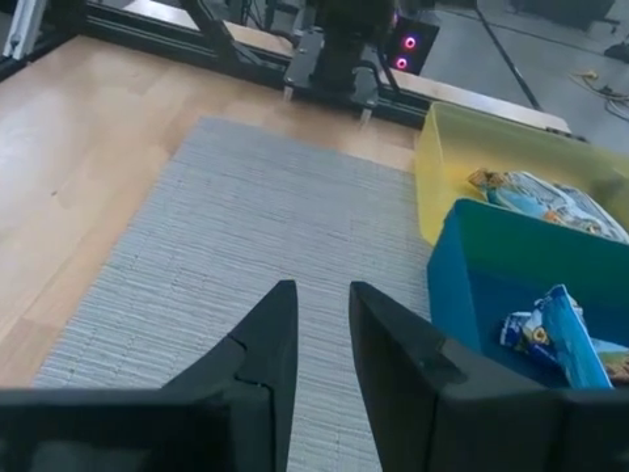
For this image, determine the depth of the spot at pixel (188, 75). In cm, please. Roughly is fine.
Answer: 54
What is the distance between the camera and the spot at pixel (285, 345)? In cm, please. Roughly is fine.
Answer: 7
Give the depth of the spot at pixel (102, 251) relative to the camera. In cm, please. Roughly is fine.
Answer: 31
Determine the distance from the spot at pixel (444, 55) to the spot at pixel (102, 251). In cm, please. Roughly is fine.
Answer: 357
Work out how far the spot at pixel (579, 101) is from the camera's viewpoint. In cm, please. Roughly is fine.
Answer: 338
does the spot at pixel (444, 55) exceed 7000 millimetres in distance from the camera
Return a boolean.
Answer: False
